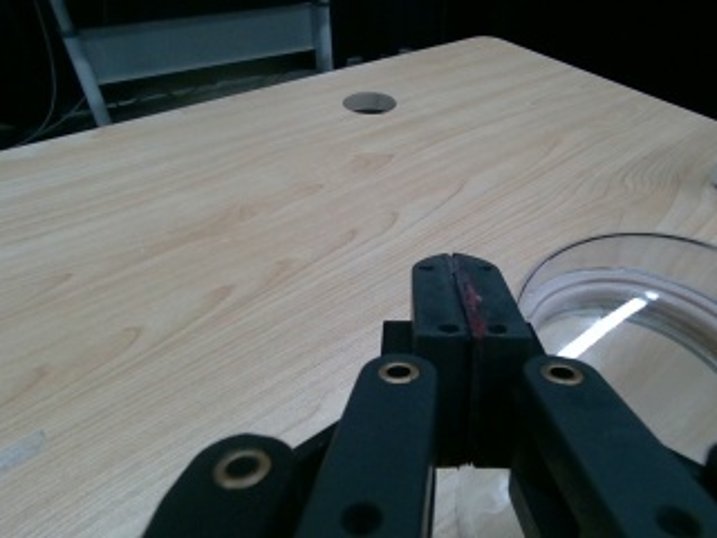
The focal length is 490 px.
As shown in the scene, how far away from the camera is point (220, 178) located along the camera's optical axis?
0.355 meters

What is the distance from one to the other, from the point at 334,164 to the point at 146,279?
0.516 ft

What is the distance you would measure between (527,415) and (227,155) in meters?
0.349

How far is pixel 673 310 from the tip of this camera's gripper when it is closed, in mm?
70

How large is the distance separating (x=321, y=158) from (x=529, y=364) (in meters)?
0.323

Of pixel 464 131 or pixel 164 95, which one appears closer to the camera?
pixel 464 131

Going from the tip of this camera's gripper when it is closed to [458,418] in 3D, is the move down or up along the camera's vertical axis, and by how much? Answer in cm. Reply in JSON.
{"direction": "down", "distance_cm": 1.8}

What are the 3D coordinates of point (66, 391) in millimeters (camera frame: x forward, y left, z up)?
(228, 130, -55)

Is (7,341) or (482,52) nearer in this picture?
(7,341)

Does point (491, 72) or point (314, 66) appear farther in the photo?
point (314, 66)

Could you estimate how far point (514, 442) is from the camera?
0.075 m

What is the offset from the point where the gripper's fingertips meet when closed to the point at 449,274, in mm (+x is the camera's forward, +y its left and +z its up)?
(-7, 1, 5)

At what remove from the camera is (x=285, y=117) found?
426 mm

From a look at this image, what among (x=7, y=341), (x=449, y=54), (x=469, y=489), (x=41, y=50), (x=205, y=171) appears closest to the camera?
(x=469, y=489)

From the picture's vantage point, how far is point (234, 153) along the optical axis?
1.250 feet

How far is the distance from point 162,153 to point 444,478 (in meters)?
0.314

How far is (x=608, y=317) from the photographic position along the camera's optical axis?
0.135 meters

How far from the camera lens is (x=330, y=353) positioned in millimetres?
239

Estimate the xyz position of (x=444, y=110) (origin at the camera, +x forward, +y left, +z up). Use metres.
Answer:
(0.438, -0.080, 0.144)

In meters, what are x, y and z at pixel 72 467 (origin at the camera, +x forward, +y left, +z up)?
(0.202, 0.112, -0.079)

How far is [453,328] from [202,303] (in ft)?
0.684

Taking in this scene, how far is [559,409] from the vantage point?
0.203 feet

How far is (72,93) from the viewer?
1.471m

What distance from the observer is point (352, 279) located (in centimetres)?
27.7

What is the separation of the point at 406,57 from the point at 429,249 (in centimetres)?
32.9

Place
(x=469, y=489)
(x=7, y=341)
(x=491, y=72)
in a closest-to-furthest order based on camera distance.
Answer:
(x=469, y=489), (x=7, y=341), (x=491, y=72)

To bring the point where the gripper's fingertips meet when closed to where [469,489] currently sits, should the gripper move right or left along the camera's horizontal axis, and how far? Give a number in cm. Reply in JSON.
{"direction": "right", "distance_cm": 2.3}
